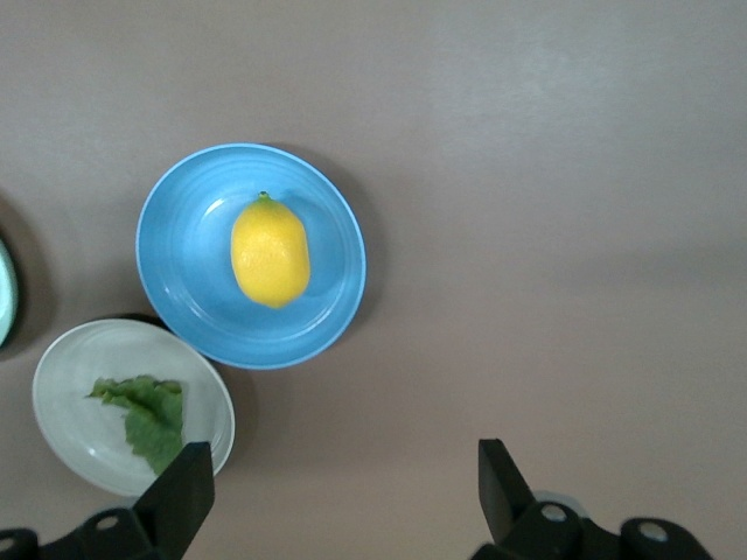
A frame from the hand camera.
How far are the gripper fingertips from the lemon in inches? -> Around 8.2 inches, I'd say.
